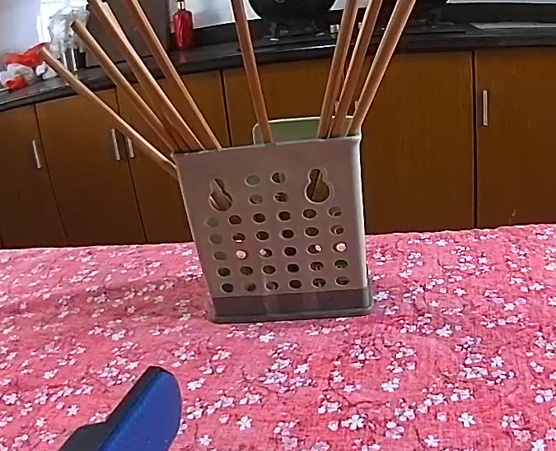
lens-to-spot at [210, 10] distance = 1.98m.
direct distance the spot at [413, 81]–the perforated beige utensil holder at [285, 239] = 1.18m.
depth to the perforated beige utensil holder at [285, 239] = 0.37m.
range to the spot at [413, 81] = 1.40m.
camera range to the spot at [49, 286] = 0.50m.
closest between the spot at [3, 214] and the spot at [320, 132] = The spot at [320, 132].
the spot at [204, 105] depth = 1.55m.
